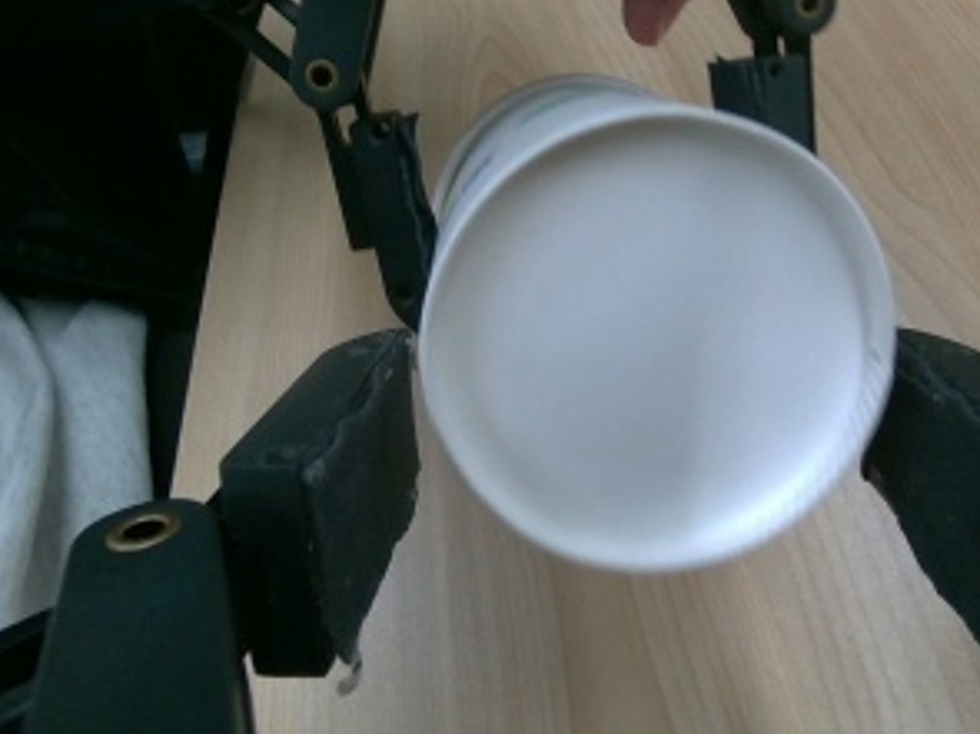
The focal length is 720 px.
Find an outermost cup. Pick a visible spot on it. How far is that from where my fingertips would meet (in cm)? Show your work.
Where the fingertips would meet: pixel (639, 393), depth: about 11.2 cm
Outermost cup: pixel (659, 330), depth: about 7.6 cm
Forward = object depth - fingertip depth = 7.6 - 11.2 = -3.6 cm
Right of the fingertips: about -0.1 cm
Down from the fingertips: about -0.9 cm
Distance = sqrt(forward^2 + right^2 + down^2) = sqrt((-3.6)^2 + (-0.1)^2 + (-0.9)^2) = 3.7 cm
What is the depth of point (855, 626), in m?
0.167
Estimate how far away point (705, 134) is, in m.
0.070
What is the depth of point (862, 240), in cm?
7.3
